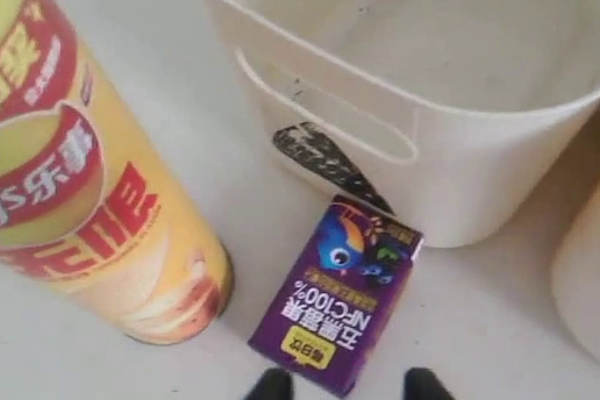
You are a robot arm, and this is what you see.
In this picture, the purple carton at 322,326 is positioned, with respect to the circle bin at 430,109, to the left.
Compared with the purple carton at 322,326, the circle bin at 430,109 is, in distance from the camera, closer.
Vertical direction in the photo, the purple carton at 322,326 to the circle bin at 430,109: up.
